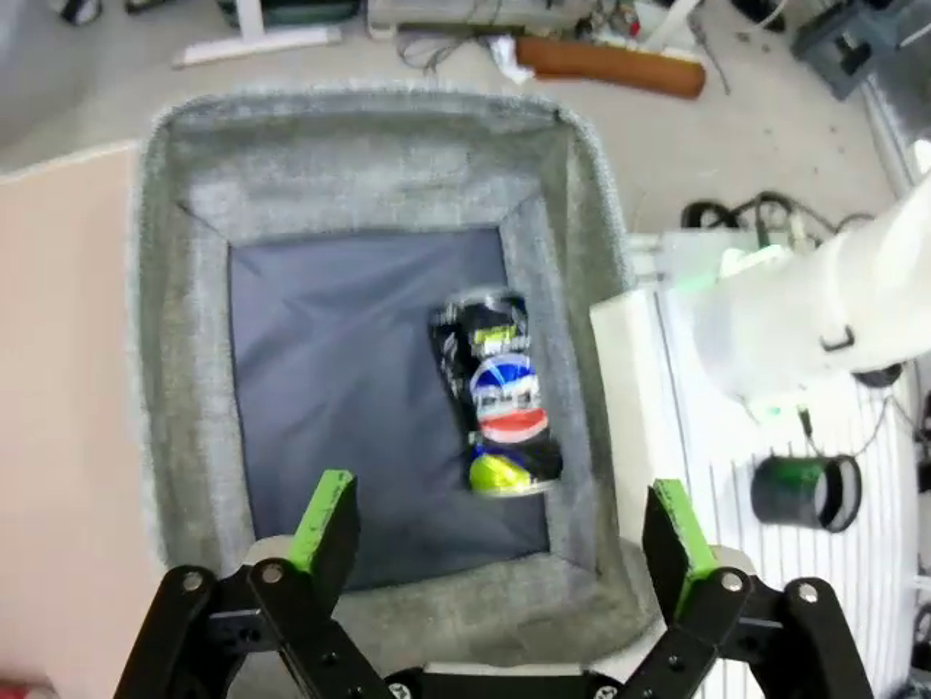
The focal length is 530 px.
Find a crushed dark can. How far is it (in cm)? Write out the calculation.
Position in the image: (480, 331)
Edge pixels: (471, 292), (519, 494)
Size in pixels = √((519 − 471)² + (494 − 292)²) = 208 px
Real size ≈ 10.2 cm
Depth = focal length × real size ÷ size in pixels = 530 × 10.2 ÷ 208 = 26.0 cm
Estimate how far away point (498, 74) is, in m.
1.227
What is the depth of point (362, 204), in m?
0.291
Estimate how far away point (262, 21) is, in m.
1.073
